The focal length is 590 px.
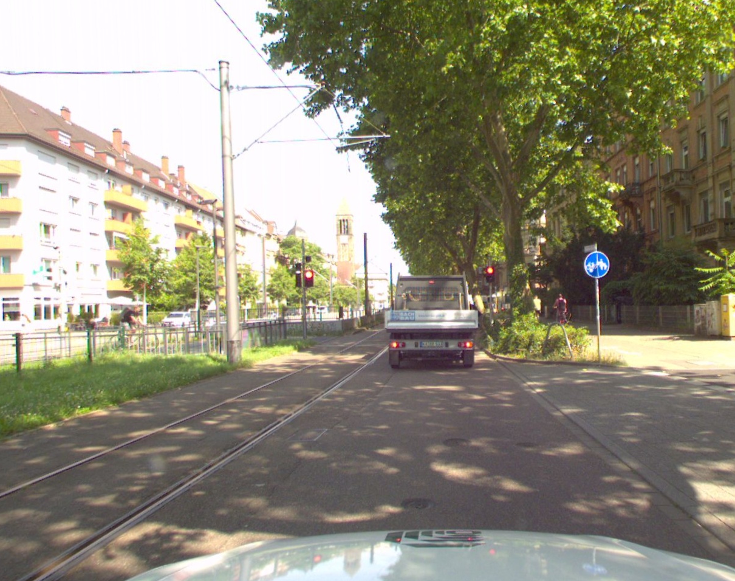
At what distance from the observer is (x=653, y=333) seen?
2136cm

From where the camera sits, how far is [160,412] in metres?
9.12

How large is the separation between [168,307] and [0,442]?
56.7m

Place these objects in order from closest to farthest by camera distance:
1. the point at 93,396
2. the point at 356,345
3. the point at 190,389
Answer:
the point at 93,396
the point at 190,389
the point at 356,345

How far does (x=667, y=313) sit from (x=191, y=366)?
20.6 meters

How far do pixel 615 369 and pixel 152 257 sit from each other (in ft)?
136

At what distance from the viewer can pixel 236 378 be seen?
42.5 ft

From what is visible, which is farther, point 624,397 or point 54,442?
point 624,397

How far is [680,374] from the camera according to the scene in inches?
431

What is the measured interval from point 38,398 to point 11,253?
1753 inches

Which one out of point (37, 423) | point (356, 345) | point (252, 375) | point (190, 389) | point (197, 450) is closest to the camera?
point (197, 450)

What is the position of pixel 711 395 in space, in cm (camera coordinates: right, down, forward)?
(513, 154, 825)

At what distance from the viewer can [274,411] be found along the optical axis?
8.69 metres

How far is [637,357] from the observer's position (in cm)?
1433

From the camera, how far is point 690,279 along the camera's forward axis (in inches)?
858

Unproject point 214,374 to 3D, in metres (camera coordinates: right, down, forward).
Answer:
(-3.32, 1.85, 13.47)

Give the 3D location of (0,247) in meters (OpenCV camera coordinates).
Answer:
(-27.49, -3.09, 47.95)

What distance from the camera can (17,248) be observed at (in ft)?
158

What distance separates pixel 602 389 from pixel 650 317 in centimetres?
1828

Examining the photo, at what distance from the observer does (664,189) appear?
3369cm

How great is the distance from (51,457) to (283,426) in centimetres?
250

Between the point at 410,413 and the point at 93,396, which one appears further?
the point at 93,396
